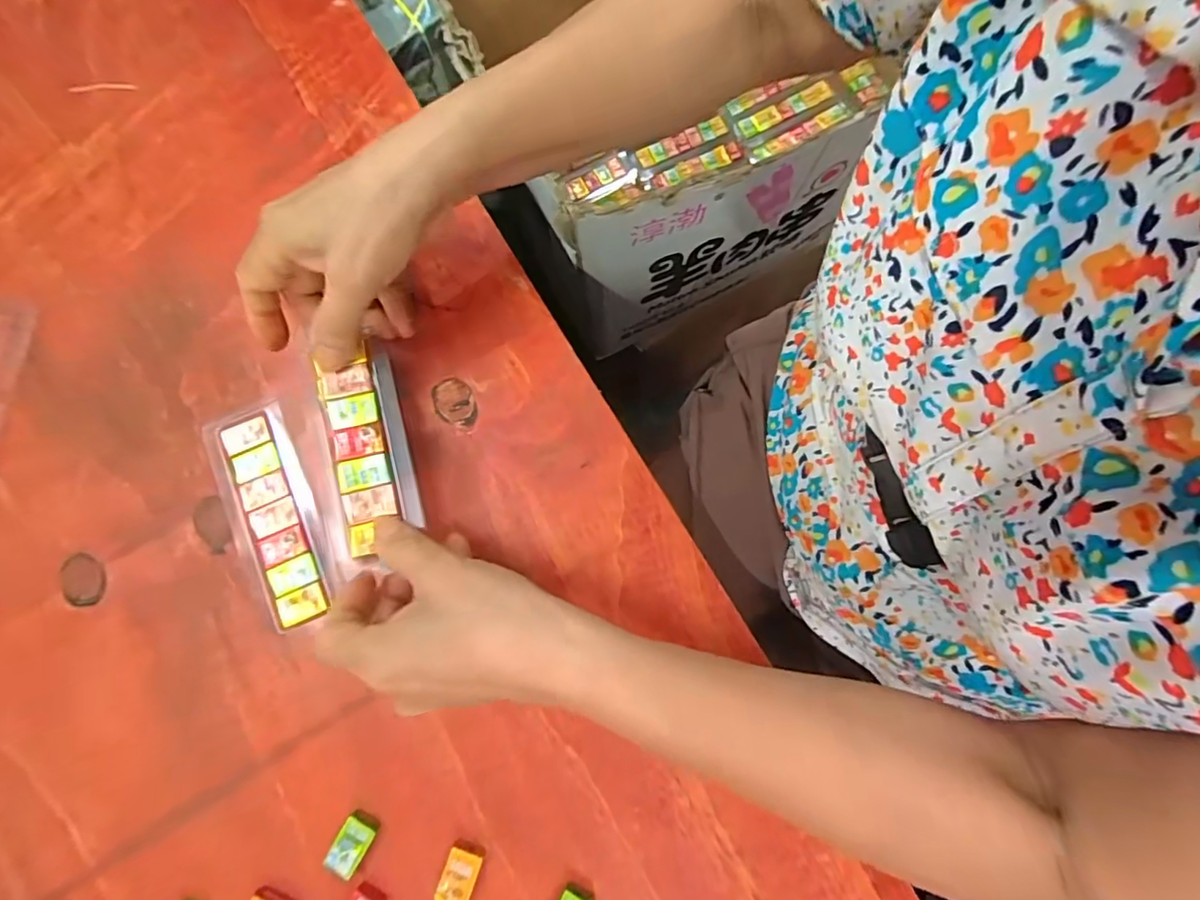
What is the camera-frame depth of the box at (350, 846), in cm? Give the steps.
Edges: (368, 815), (334, 874)
True span across the view ≈ 3.5 cm
Apparent span = sqrt((368 - 334)^2 + (874 - 815)^2) = 68 px
Focal length ≈ 540 px
Depth = focal length * true span / apparent span = 540 * 3.5 / 68 = 27.8 cm
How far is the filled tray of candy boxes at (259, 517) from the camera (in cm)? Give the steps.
Edges: (236, 414), (312, 622)
True span across the view ≈ 12.6 cm
Apparent span = sqrt((312 - 236)^2 + (622 - 414)^2) = 221 px
Depth = focal length * true span / apparent span = 540 * 12.6 / 221 = 30.8 cm
